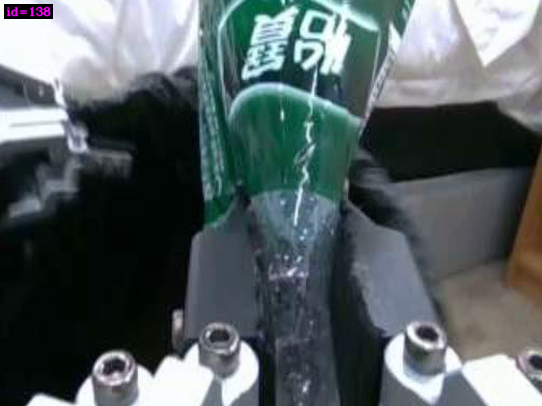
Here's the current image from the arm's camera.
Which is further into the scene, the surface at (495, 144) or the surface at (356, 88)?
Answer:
surface at (495, 144)
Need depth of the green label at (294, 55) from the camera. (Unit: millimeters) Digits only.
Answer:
121
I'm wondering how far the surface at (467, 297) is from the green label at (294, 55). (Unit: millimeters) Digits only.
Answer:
1167
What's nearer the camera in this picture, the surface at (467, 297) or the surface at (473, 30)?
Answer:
surface at (473, 30)
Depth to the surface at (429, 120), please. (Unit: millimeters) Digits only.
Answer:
1070
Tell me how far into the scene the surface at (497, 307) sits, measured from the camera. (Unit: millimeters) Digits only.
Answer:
1178
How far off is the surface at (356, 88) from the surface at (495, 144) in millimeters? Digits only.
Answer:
1174
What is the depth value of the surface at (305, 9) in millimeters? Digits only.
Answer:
123
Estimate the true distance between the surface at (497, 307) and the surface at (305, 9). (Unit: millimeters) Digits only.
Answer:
1182
